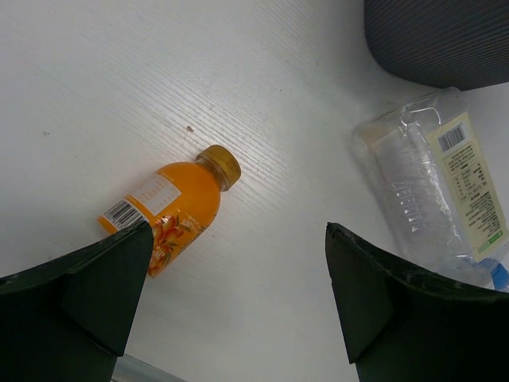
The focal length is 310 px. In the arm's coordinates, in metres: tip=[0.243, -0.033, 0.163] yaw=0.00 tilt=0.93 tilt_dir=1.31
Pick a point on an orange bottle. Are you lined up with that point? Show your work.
Orange bottle: pixel (179, 198)
Going straight down, the gripper lands at: (201, 215)
Error right in the image: about -0.017 m
Error up in the image: about 0.013 m
Image right, in the arm's axes = (cos(yaw), sin(yaw)) = (cos(0.00), sin(0.00)) = (1.000, 0.000)
Image up, in the arm's axes = (-sin(yaw), cos(yaw)) = (0.000, 1.000)
Move = error right * image right + error up * image up = -0.017 * (1.000, 0.000) + 0.013 * (0.000, 1.000) = (-0.017, 0.013) m
Target = tip + move = (0.243, -0.033) + (-0.017, 0.013) = (0.226, -0.020) m
Length of the move = sqrt((-0.017)^2 + 0.013^2) = 0.021 m
Lined up (within 0.02 m)? 0.021 >= 0.02, so no
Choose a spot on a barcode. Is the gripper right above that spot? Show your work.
Barcode: pixel (455, 135)
Going straight down, the gripper lands at: (201, 215)
Error right in the image: about 0.226 m
Error up in the image: about 0.071 m
Image right, in the arm's axes = (cos(yaw), sin(yaw)) = (cos(0.00), sin(0.00)) = (1.000, 0.000)
Image up, in the arm's axes = (-sin(yaw), cos(yaw)) = (0.000, 1.000)
Move = error right * image right + error up * image up = 0.226 * (1.000, 0.000) + 0.071 * (0.000, 1.000) = (0.226, 0.071) m
Target = tip + move = (0.243, -0.033) + (0.226, 0.071) = (0.469, 0.038) m
Length of the move = sqrt(0.226^2 + 0.071^2) = 0.237 m
Lined up (within 0.02 m)? 0.237 >= 0.02, so no
